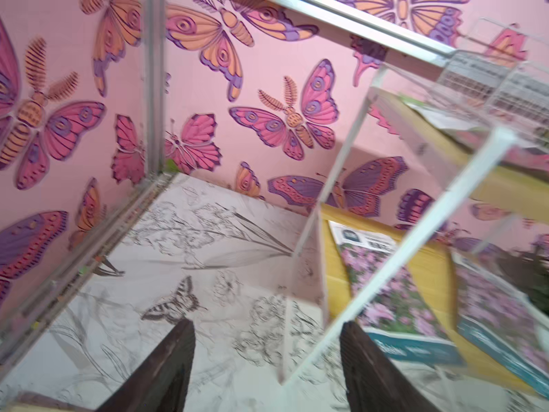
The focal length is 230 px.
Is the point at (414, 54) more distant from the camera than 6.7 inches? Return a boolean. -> true
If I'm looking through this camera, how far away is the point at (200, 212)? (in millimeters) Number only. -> 506
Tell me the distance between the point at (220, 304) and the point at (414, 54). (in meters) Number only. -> 0.508
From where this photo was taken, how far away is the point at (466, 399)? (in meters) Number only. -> 0.381
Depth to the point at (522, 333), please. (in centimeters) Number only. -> 27.4
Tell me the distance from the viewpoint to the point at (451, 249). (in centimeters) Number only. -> 37.2
